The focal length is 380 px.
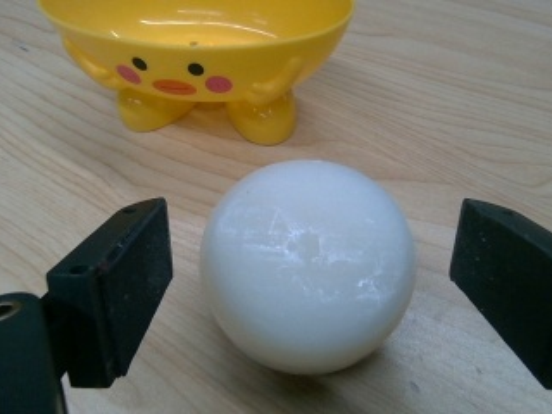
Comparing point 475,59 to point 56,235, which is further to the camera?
point 475,59

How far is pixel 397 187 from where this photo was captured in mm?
163

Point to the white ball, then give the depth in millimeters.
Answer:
(307, 263), 102 millimeters

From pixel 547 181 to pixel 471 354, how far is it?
0.295 feet

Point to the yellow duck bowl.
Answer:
[200, 43]

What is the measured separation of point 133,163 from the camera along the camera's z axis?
173 mm

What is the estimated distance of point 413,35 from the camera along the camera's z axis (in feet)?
0.741

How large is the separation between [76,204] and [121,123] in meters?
0.049

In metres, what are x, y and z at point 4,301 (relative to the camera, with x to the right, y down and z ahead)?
(-0.046, 0.016, 0.063)

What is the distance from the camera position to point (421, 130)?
182 mm

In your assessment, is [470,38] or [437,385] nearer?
[437,385]

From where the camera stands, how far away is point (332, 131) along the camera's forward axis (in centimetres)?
18.1

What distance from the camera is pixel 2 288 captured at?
0.140 m

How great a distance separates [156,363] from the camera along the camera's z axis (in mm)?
125

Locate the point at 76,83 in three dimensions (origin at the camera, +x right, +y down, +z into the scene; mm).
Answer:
(-109, -67, 205)

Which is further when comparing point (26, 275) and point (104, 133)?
point (104, 133)

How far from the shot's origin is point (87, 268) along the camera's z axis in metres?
0.066

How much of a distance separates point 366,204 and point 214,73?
0.071 meters

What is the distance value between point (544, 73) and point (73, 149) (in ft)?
0.823
